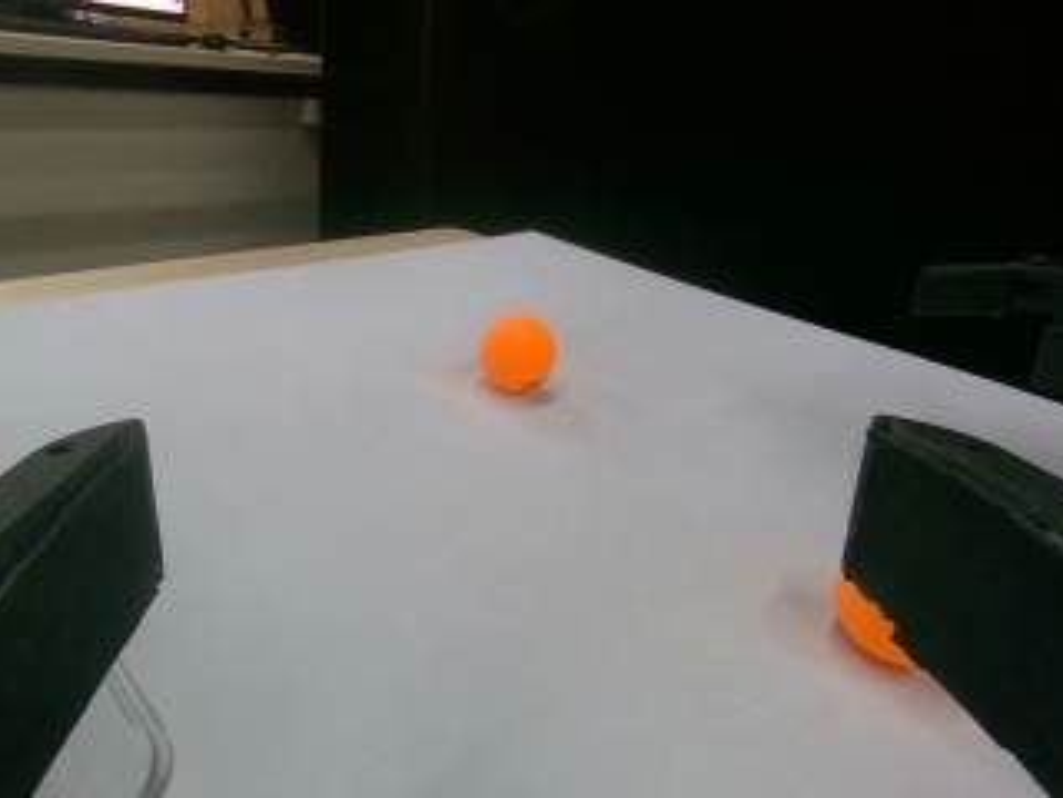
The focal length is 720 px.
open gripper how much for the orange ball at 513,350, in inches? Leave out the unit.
1.5
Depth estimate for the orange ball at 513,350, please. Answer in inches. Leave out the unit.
14.4
